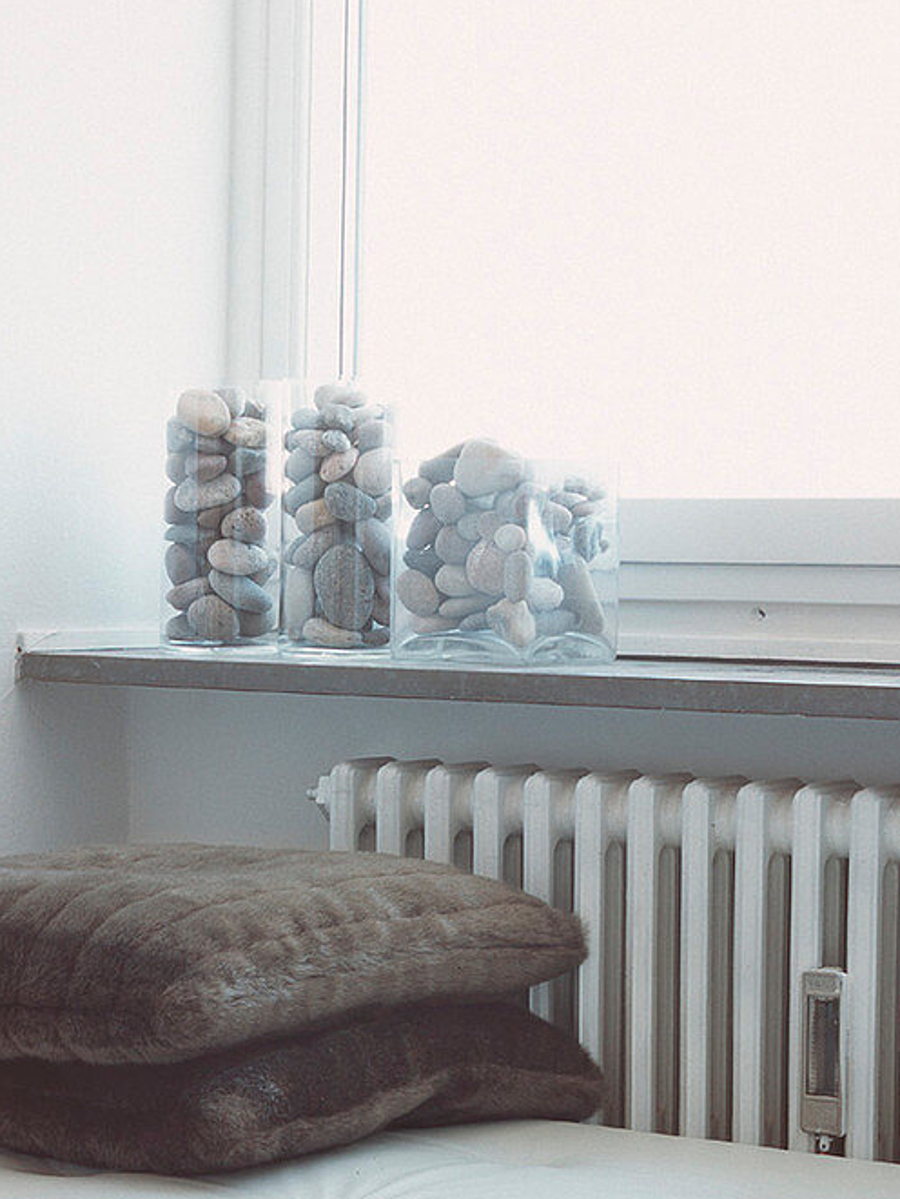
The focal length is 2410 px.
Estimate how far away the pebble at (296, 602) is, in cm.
206.4
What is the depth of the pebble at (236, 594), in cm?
209.6
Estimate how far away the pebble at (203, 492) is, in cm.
207.6
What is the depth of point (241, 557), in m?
2.084
